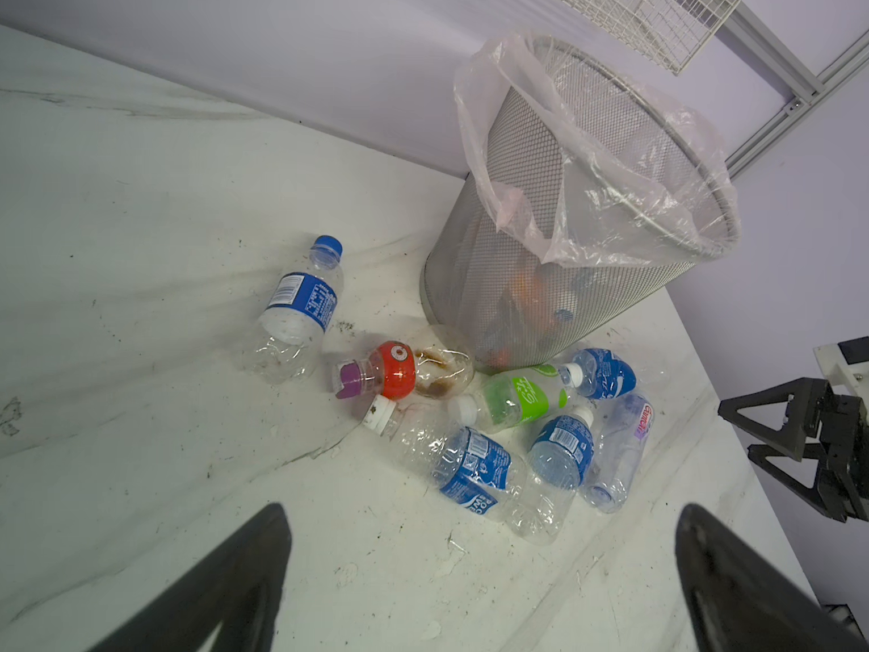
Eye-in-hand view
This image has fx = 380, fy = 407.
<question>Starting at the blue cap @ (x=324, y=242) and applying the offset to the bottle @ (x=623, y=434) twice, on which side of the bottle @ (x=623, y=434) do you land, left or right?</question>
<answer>right</answer>
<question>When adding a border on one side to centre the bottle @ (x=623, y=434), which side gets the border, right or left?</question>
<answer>right</answer>
